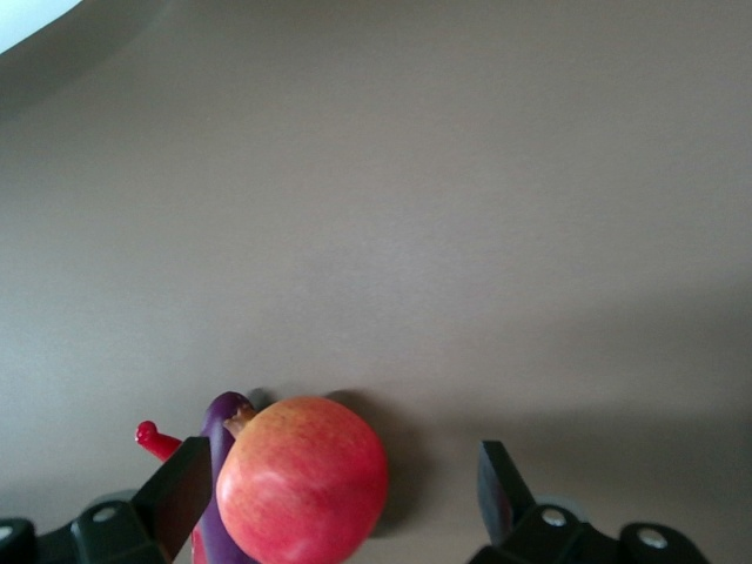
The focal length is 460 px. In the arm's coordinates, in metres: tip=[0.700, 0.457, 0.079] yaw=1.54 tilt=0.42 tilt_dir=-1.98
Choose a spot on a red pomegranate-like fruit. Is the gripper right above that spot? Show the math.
Red pomegranate-like fruit: at (301, 482)
Going straight down, the gripper lands at: (416, 402)
Offset right in the picture ≈ -0.028 m
Offset up in the picture ≈ -0.021 m
Picture right, in the arm's axes = (cos(yaw), sin(yaw)) = (cos(1.54), sin(1.54)) = (0.031, 1.000)
Picture up, in the arm's axes = (-sin(yaw), cos(yaw)) = (-1.000, 0.031)
Move = offset right × picture right + offset up × picture up = -0.028 × (0.031, 1.000) + (-0.021) × (-1.000, 0.031) = (0.020, -0.029) m
New position = tip + move = (0.700, 0.457) + (0.020, -0.029) = (0.720, 0.428) m
Length of the move = √(0.020² + (-0.029)²) = 0.035 m
Lined up (within 0.02 m)? 0.035 ≥ 0.02, so no
